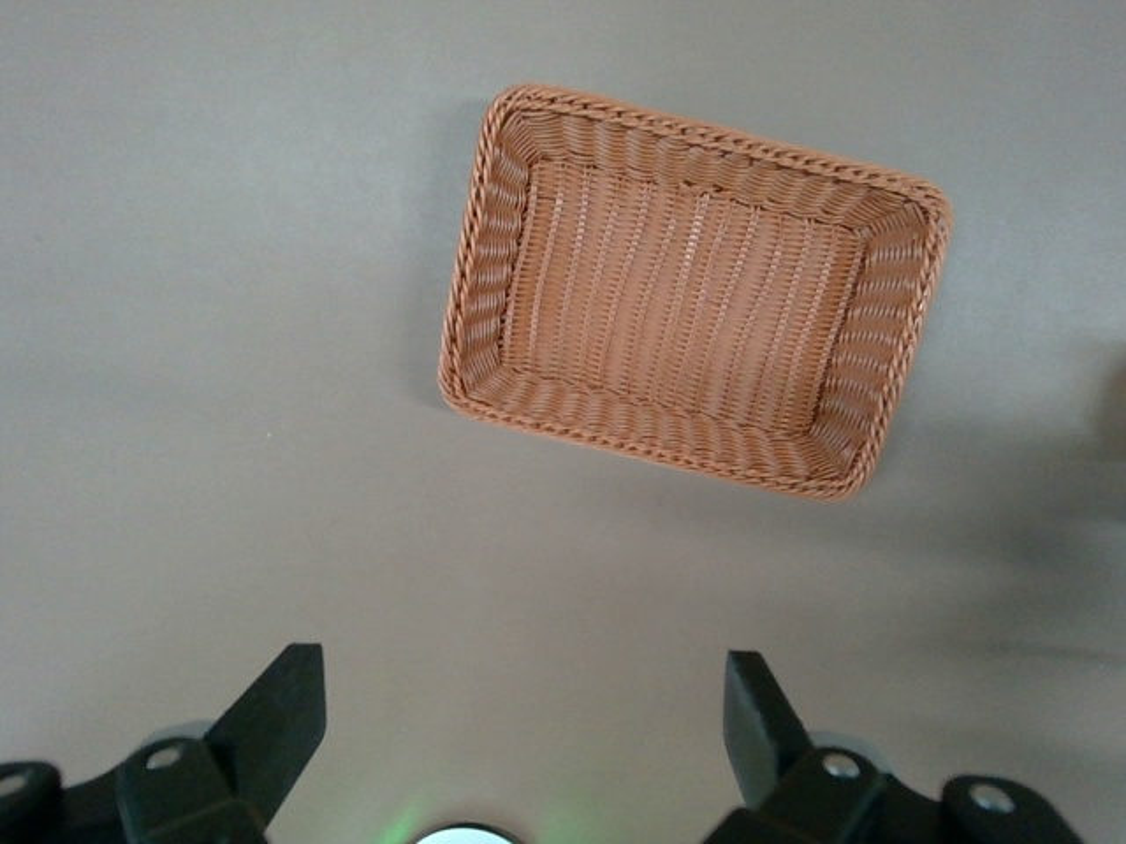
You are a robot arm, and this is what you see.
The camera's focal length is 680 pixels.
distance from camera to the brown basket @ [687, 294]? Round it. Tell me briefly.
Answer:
The range from the camera to the brown basket @ [687, 294] is 22 in.
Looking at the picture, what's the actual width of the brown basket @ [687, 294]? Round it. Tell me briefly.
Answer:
Measured across, the brown basket @ [687, 294] comes to 14 in.
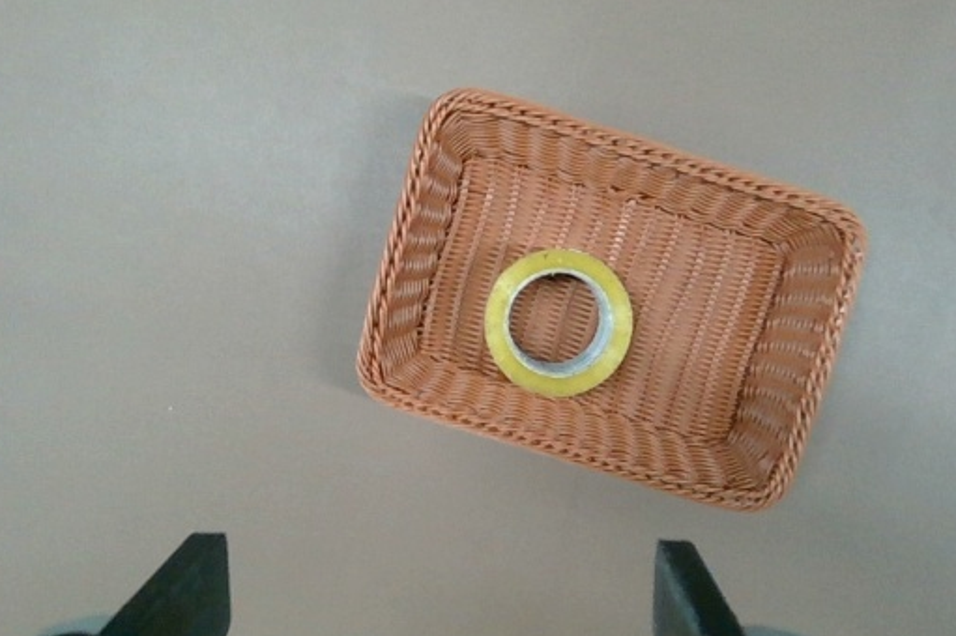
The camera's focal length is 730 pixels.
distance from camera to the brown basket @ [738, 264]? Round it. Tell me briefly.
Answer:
The range from the camera to the brown basket @ [738, 264] is 24 in.
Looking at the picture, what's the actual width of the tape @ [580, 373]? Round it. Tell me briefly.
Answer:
Measured across, the tape @ [580, 373] comes to 5 in.
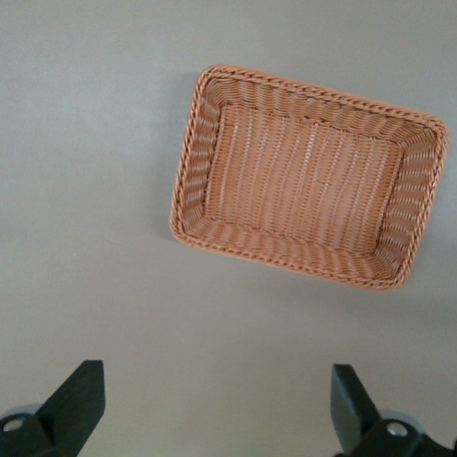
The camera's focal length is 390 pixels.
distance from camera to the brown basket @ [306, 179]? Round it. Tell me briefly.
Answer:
The range from the camera to the brown basket @ [306, 179] is 23 in.
